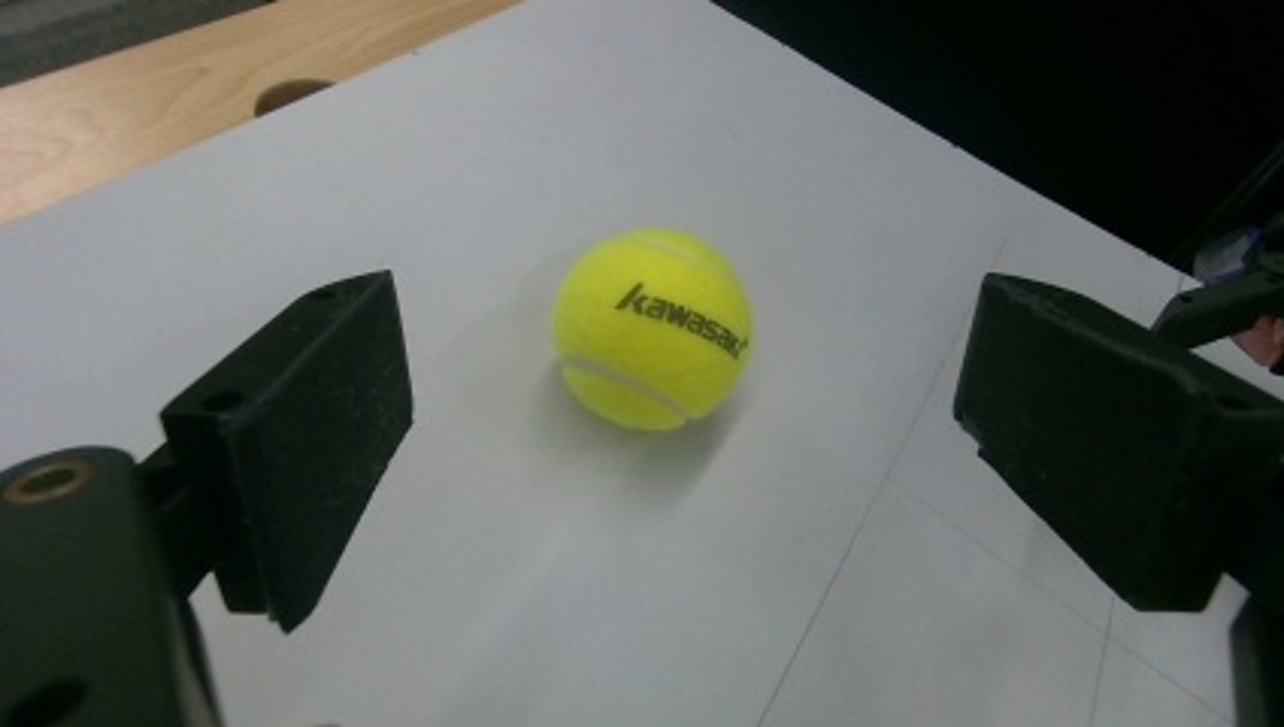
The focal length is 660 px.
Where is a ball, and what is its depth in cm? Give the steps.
Position in the image: (652, 328)
Edge pixels: (652, 231), (652, 431)
Span in pixels = 431 - 231 = 200 px
Physical span ~ 6.3 cm
Distance = focal length * physical span / span in pixels = 660 * 6.3 / 200 = 20.8 cm
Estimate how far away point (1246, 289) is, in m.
0.221
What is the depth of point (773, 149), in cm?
36.0
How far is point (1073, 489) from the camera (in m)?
0.080
